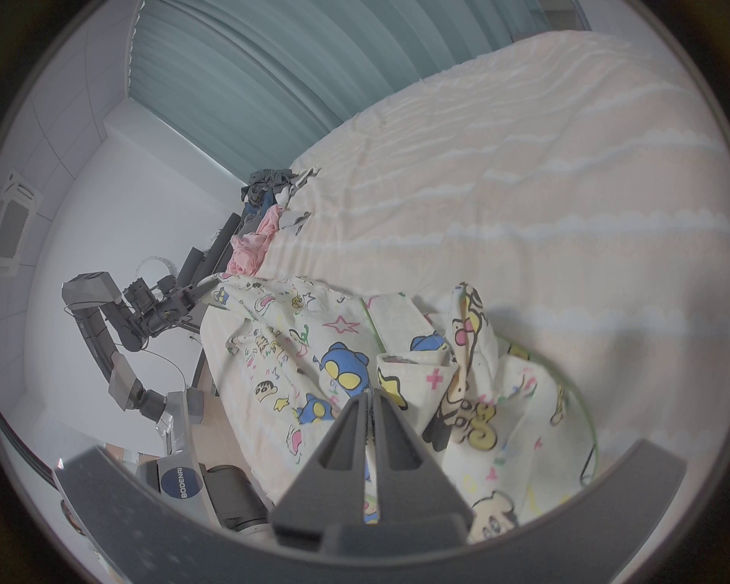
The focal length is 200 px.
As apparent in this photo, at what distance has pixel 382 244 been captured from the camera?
254 millimetres

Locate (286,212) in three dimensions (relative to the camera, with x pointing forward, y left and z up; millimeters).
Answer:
(605, 264, 267)

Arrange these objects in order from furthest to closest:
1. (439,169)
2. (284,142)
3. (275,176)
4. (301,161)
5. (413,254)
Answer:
1. (284,142)
2. (301,161)
3. (275,176)
4. (439,169)
5. (413,254)

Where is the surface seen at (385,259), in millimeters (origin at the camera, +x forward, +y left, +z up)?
(240, -25, 41)

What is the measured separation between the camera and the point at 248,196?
764 millimetres

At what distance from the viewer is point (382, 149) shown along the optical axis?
402 mm

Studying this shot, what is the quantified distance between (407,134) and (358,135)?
0.323 meters

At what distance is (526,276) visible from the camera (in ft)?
0.414

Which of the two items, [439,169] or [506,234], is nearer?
[506,234]

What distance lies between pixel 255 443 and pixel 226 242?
2627 millimetres

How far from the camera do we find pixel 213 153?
1.712 metres

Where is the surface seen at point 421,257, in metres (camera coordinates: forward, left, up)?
(0.205, -0.061, 0.037)

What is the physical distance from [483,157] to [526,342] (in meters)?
0.234

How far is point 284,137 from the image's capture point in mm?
1419

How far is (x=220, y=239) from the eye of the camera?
2.087m

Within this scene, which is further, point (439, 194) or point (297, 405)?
point (439, 194)

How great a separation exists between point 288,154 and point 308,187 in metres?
1.500

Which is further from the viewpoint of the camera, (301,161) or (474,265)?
(301,161)

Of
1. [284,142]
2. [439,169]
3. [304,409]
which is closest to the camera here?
[304,409]

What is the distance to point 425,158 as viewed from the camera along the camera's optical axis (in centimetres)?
28.0

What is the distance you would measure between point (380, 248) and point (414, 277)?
0.075 m

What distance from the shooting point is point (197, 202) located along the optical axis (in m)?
1.861

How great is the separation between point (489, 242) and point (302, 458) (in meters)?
0.286
